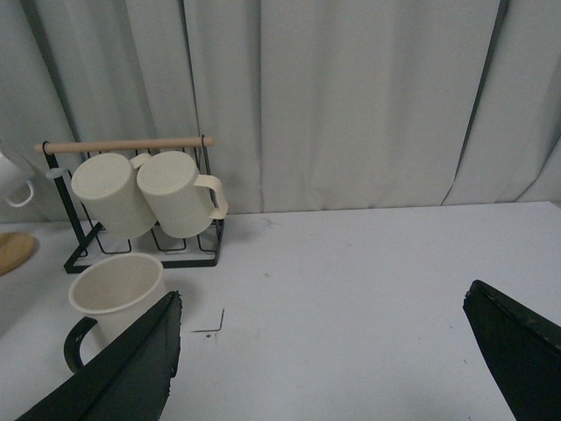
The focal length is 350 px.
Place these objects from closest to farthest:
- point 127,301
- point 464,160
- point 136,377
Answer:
point 136,377, point 127,301, point 464,160

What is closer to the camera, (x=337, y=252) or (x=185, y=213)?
(x=185, y=213)

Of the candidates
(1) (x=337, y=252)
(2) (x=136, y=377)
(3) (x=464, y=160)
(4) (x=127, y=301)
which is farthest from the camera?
(3) (x=464, y=160)

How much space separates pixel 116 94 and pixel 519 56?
0.578 metres

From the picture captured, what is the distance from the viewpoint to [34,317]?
0.441m

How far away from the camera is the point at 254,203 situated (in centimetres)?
62.9

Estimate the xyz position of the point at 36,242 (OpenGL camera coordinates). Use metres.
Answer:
(-0.415, -0.047, -0.587)

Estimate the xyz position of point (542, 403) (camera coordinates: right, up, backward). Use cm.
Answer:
(5.6, -4.1, -7.5)

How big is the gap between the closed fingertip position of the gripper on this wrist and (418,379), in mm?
323

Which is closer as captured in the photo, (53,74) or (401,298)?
(401,298)

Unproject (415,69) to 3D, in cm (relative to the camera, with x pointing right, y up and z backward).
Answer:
(19.3, 20.9, -49.9)

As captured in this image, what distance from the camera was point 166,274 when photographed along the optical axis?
1.669 feet

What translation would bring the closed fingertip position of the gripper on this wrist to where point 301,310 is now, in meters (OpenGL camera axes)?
(0.019, -0.099, -0.340)

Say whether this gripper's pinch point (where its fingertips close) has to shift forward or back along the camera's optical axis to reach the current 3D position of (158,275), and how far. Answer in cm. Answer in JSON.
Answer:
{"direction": "forward", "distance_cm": 27.9}

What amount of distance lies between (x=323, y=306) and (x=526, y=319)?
379 millimetres

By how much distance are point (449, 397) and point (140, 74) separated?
1.802ft

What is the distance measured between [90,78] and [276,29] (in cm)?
26.5

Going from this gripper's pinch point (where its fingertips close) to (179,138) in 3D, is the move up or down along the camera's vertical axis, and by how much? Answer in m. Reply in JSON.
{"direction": "up", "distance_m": 0.129}

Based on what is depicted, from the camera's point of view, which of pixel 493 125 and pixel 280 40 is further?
pixel 493 125

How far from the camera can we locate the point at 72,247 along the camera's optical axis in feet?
1.876

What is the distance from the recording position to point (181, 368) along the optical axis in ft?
1.225

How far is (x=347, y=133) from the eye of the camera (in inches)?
21.77

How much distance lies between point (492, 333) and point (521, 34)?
1.789ft

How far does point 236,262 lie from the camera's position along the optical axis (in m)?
0.526

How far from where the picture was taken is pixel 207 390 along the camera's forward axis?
0.351 m

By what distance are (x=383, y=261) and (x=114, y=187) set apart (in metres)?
0.382

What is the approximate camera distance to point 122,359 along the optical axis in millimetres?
72
